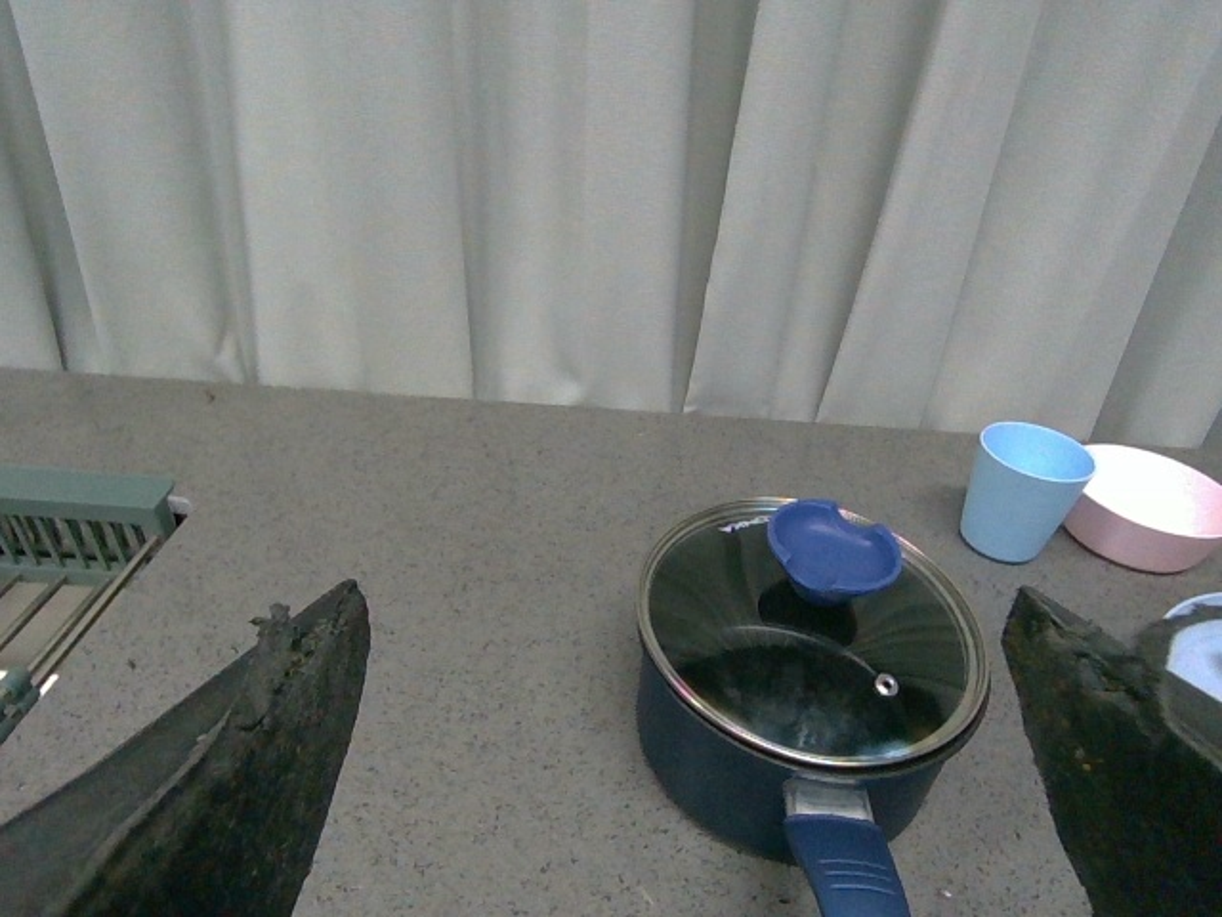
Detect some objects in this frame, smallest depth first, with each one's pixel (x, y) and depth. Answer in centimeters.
- dark blue saucepan: [787, 726], 31.5 cm
- light blue cup: [1026, 480], 51.6 cm
- gray-green dish rack: [71, 541], 57.9 cm
- white curtain: [949, 214], 59.3 cm
- pink bowl: [1144, 511], 61.6 cm

